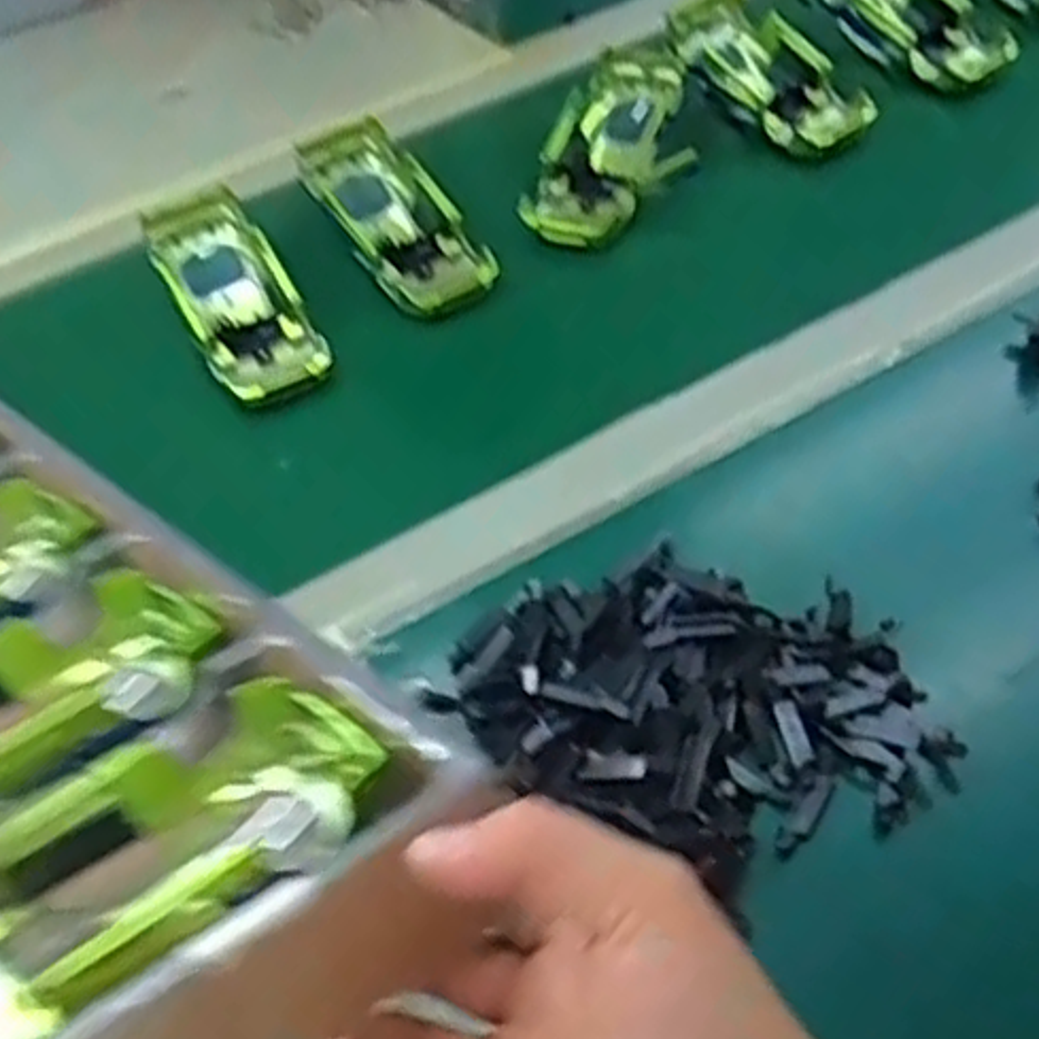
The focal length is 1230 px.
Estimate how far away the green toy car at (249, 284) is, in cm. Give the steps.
Edge pixels: (184, 200), (289, 396)
Actual span: about 10.9 cm
Span in pixels = sqrt((289 - 184)^2 + (396 - 200)^2) = 222 px
Distance = focal length * actual span / span in pixels = 1230 * 10.9 / 222 = 60.4 cm
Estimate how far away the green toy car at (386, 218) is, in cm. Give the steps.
Edge pixels: (331, 131), (461, 307)
Actual span: about 11.5 cm
Span in pixels = sqrt((461 - 331)^2 + (307 - 131)^2) = 219 px
Distance = focal length * actual span / span in pixels = 1230 * 11.5 / 219 = 64.6 cm
